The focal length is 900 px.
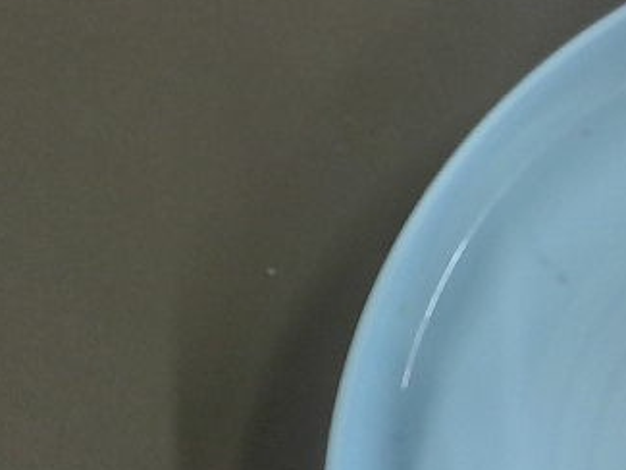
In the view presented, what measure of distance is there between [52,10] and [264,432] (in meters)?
0.082

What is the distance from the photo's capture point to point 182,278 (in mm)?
156

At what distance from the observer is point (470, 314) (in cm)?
15.4

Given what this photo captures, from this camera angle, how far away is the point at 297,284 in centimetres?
15.8

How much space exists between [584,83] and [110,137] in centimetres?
8.0

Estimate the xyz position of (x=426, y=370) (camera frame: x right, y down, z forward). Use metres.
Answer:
(0.019, 0.023, 0.155)

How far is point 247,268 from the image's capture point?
0.516 feet

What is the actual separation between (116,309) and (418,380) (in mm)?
53

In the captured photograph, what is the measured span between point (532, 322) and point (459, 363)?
0.56 inches

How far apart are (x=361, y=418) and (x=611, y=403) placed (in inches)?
1.71

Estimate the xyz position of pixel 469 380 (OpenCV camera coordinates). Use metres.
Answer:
(0.026, 0.025, 0.155)

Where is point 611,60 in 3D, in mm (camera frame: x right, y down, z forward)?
(49, -29, 147)

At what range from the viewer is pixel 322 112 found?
156mm

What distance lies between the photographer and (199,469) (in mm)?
159

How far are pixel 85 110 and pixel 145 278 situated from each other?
0.101 feet

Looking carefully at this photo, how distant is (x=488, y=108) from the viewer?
159mm

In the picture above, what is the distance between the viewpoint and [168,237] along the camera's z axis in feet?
0.510

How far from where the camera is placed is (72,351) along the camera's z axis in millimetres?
156
